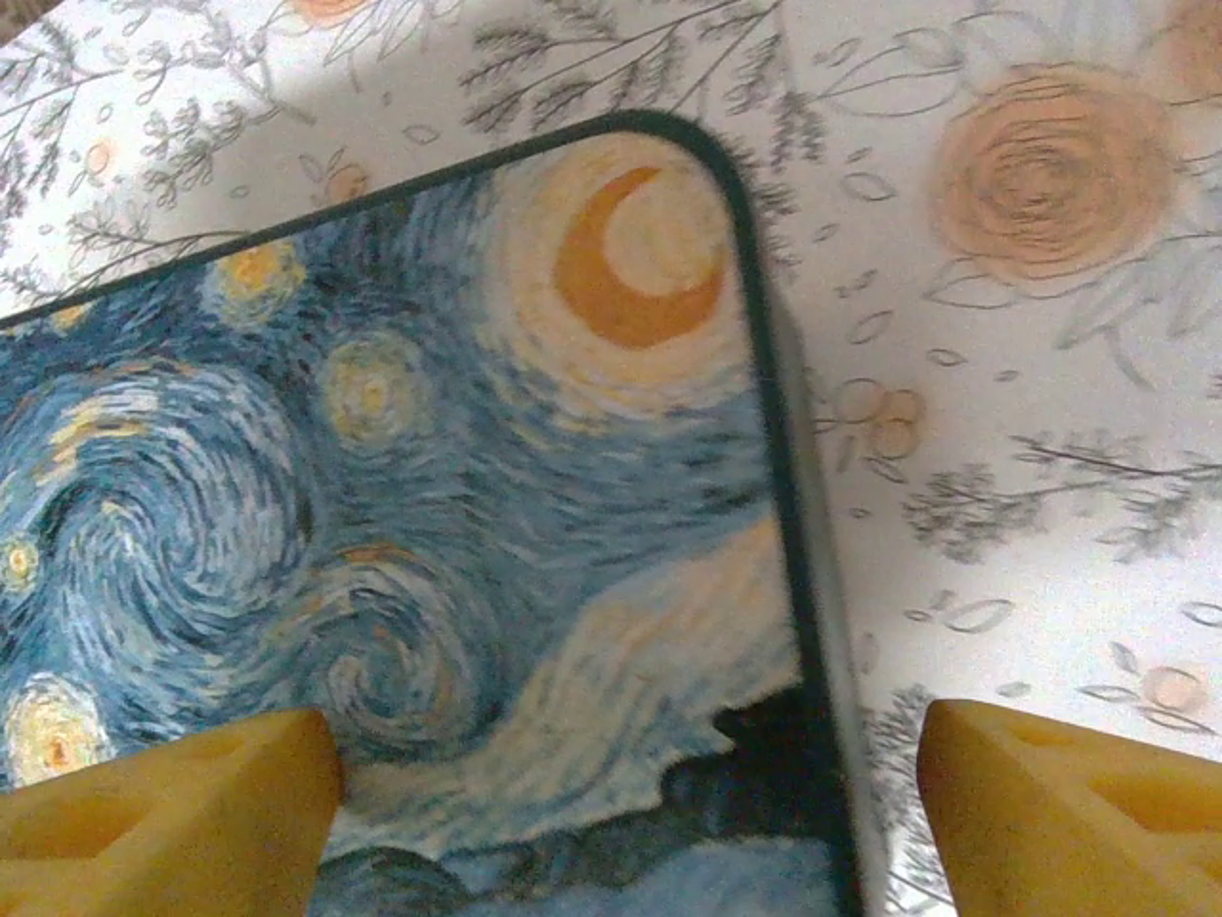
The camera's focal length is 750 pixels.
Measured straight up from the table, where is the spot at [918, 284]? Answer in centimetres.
Approx. 0 cm.

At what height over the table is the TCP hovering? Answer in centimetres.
Approx. 6 cm.

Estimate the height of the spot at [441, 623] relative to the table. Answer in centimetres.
Approx. 8 cm.

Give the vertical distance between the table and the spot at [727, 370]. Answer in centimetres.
Approx. 8 cm.

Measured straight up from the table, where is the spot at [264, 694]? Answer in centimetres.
Approx. 8 cm.

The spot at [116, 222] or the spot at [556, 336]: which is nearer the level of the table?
The spot at [116, 222].

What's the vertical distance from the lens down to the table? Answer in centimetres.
Approx. 15 cm.

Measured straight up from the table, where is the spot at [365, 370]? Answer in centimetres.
Approx. 8 cm.

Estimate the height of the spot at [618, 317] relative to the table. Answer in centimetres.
Approx. 8 cm.

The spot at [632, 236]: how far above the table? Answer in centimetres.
Approx. 8 cm.

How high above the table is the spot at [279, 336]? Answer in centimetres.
Approx. 8 cm.

